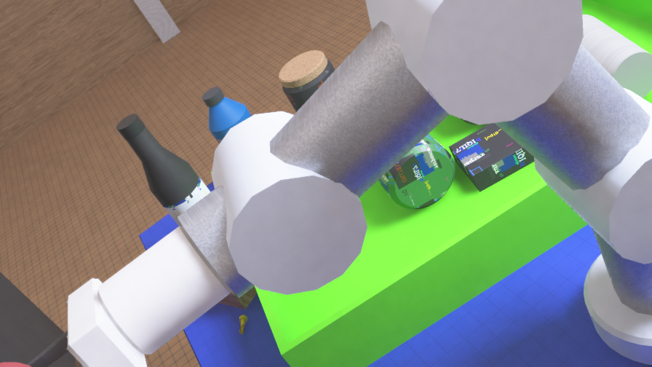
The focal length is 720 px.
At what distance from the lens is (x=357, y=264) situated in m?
0.845

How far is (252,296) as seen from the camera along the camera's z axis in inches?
35.14

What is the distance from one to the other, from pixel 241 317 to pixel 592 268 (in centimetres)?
41.1

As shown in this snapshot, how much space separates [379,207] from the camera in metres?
0.907

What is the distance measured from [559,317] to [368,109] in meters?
0.335

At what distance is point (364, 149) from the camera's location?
1.515 ft

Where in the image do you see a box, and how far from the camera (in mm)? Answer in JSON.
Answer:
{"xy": [490, 156], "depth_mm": 837}

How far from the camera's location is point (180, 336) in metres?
2.107

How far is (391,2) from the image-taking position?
43.5 cm

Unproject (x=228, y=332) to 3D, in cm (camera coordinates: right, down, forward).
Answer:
(-11.7, 17.9, 86.7)

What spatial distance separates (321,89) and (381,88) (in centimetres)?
5.4

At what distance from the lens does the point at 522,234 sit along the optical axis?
71.2 cm

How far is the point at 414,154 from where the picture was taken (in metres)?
0.816

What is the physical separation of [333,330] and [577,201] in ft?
0.906

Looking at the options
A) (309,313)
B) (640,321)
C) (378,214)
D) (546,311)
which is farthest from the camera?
(378,214)

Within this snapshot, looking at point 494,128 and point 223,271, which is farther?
point 494,128

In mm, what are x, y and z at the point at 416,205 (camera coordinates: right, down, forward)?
(107, 26, 849)

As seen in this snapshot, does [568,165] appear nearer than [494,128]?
Yes
